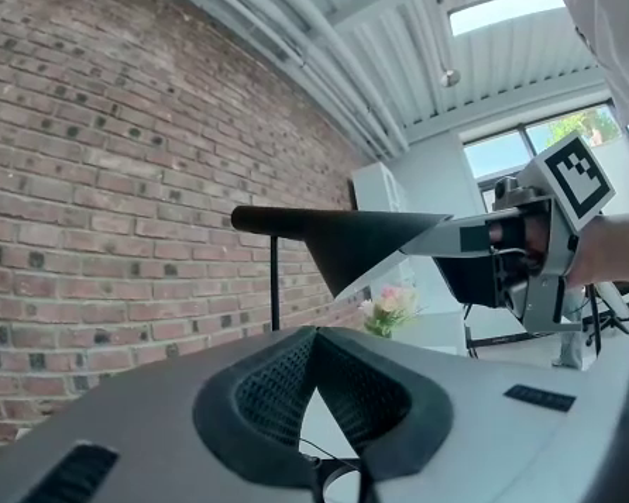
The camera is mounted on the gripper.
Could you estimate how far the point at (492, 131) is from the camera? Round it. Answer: About 210 centimeters
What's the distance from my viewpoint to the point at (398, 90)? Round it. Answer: About 185 centimeters
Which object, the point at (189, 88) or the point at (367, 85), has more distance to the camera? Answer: The point at (367, 85)
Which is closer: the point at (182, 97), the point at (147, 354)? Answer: The point at (147, 354)
